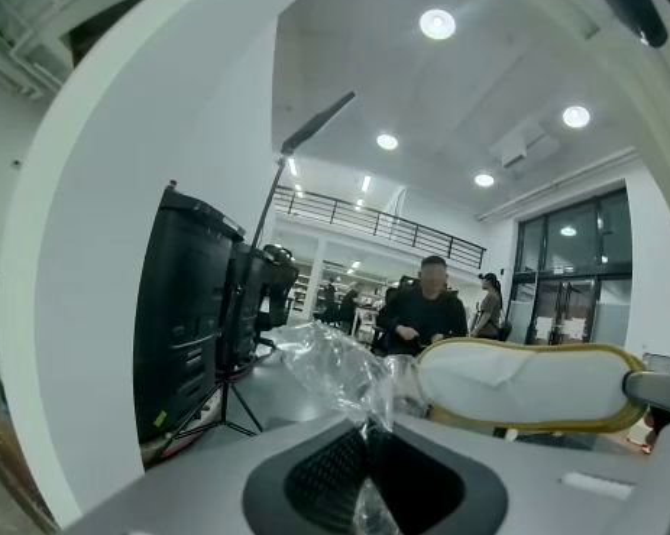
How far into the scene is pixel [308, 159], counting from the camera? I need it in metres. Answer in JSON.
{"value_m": 6.895}
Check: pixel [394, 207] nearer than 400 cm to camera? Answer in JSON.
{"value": false}
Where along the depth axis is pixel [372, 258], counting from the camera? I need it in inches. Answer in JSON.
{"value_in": 256.6}
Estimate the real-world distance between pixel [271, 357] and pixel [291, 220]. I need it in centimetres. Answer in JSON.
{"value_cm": 476.1}
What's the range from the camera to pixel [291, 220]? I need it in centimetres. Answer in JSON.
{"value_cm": 638.4}
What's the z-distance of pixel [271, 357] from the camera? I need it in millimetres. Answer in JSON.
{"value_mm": 2280}
